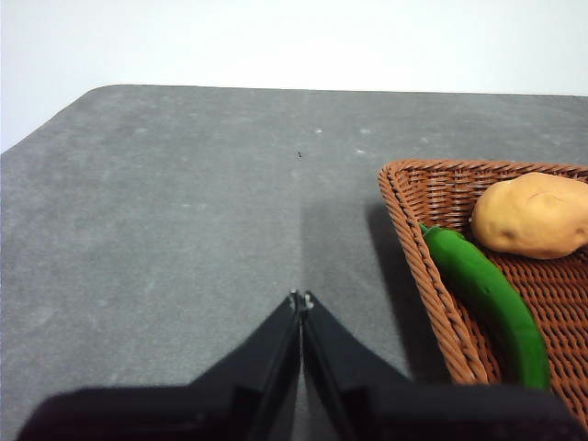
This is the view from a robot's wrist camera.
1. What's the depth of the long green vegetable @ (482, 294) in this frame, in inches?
10.2 in, roughly.
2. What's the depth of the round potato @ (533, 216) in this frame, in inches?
11.7 in, roughly.
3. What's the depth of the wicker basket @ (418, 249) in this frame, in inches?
10.0 in, roughly.
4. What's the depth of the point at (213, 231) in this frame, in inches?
14.5 in, roughly.
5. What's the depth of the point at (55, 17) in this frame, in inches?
25.6 in, roughly.
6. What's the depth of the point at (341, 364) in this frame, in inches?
3.4 in, roughly.
